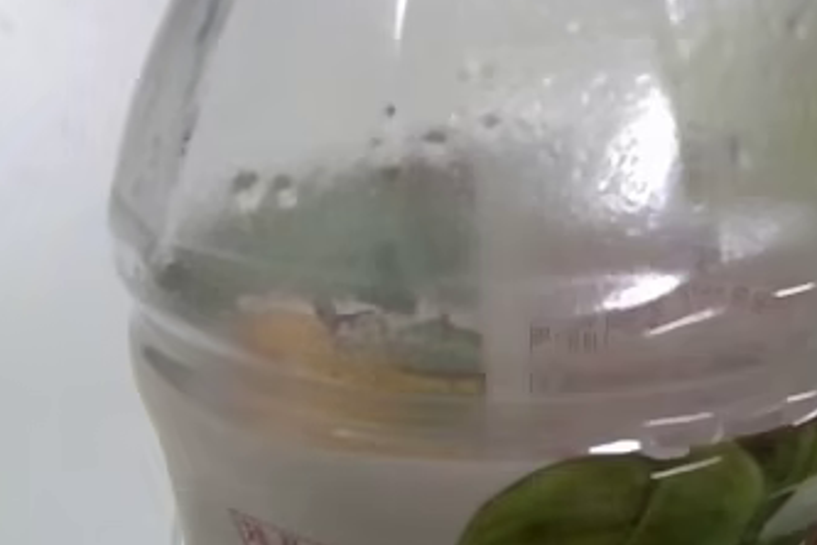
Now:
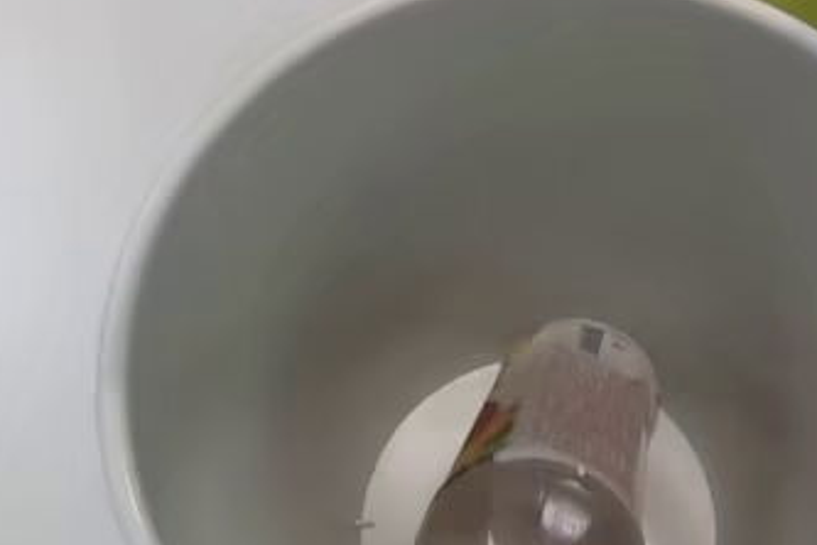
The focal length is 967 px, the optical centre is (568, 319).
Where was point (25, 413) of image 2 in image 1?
[102, 384]
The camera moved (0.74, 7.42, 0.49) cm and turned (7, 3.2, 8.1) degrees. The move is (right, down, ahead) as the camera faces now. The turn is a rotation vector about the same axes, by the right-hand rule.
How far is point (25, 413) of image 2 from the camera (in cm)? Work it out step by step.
Match in image 1: (102, 384)
Lens distortion: small
With the camera's turn undone = (102, 384) rotated by (-7, -3.2, -8.1) degrees = (46, 580)
Shift in y = 580 - 413 = 167 px
Pixels from centre = 580 - 319 = 261 px
Depth = (focal length * move down - pixels from centre * move ahead) / shift = (967 * 7.42 - 261 * 0.49) / 167 = (7175.14 - 127.89) / 167 = 7047.25 / 167 = 42.2 cm
